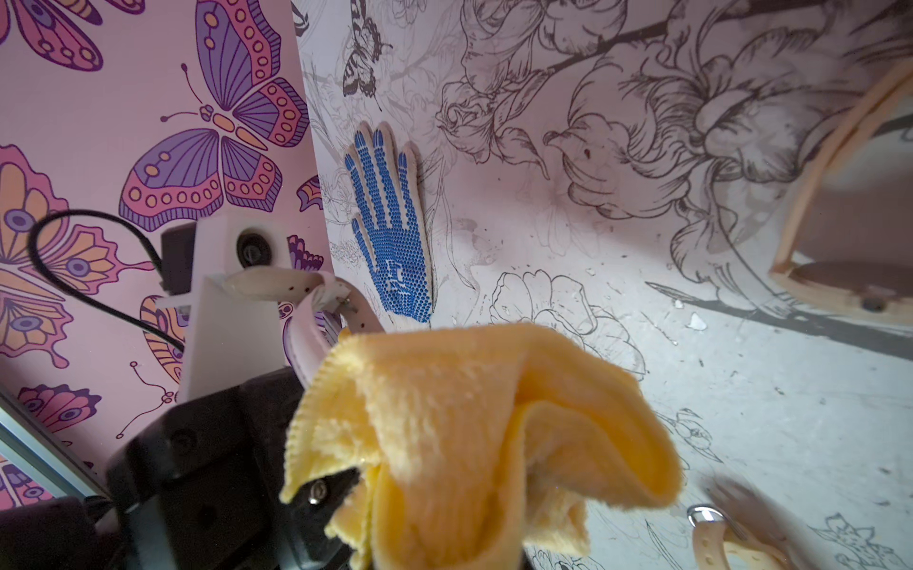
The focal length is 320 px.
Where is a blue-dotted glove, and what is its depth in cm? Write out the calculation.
Location: (388, 218)
Edges: (374, 132), (401, 314)
Apparent size = sqrt((401 - 374)**2 + (314 - 132)**2) = 184 px
Actual size ~ 16.4 cm
Distance from the camera = focal length * actual size / apparent size = 320 * 16.4 / 184 = 28.5 cm
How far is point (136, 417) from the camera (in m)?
0.48
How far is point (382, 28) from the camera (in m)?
0.23
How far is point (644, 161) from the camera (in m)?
0.13
